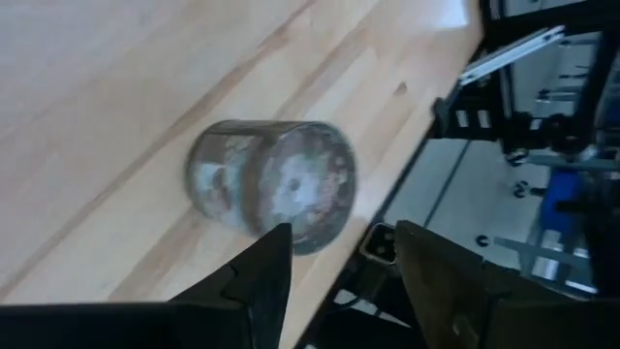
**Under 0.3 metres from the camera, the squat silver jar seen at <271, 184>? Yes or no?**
Yes

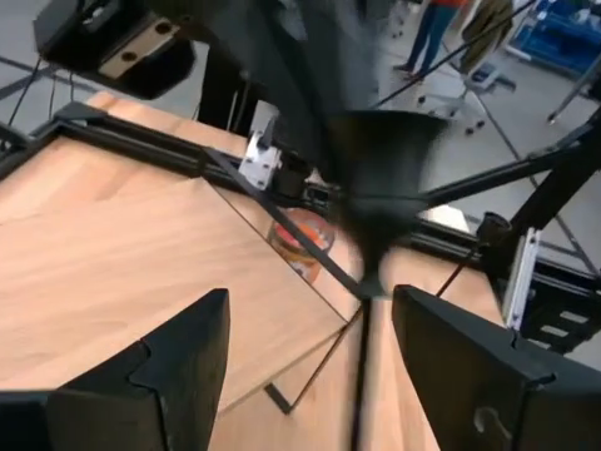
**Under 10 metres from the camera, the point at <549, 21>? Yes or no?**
Yes

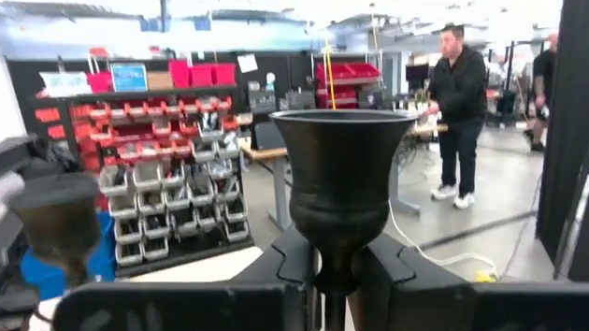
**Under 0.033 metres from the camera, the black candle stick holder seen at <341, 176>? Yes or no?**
No

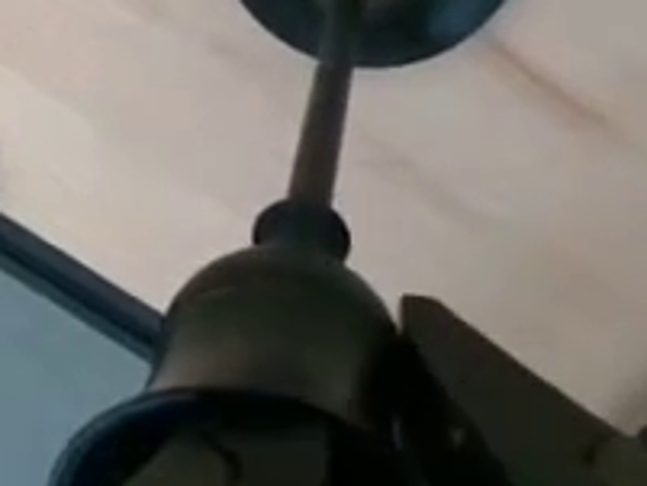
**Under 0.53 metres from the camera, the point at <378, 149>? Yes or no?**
Yes

